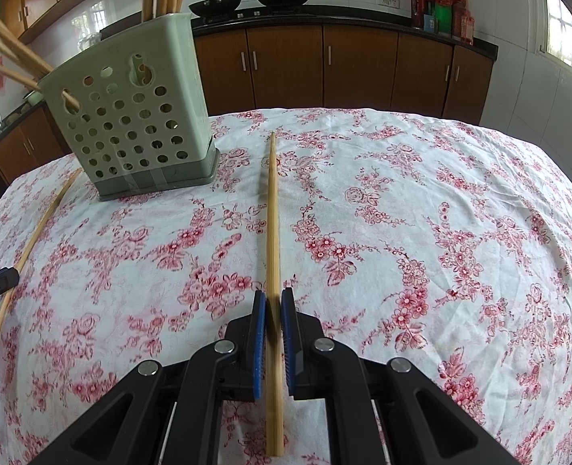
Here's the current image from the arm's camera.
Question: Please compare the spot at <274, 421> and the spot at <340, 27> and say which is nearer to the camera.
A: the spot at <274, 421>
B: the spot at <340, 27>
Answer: A

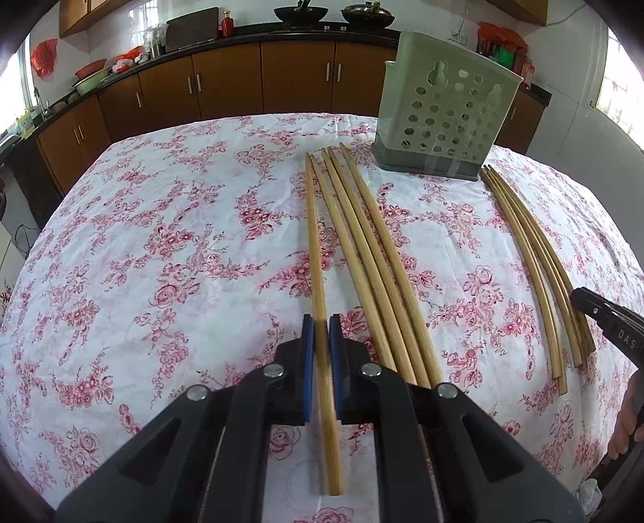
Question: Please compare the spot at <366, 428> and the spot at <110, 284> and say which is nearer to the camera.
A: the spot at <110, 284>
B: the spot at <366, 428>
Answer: B

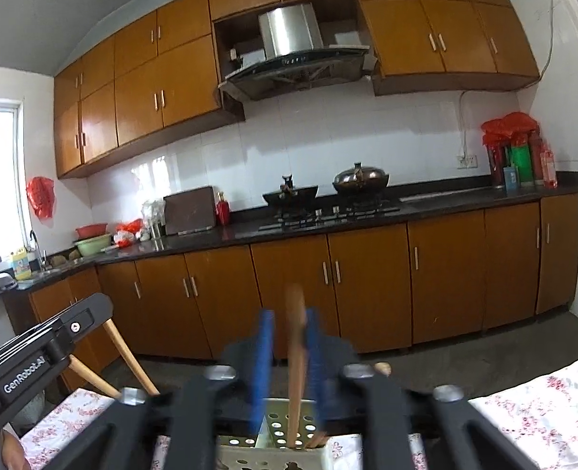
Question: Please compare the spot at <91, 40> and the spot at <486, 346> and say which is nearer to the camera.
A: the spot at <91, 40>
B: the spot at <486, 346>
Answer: B

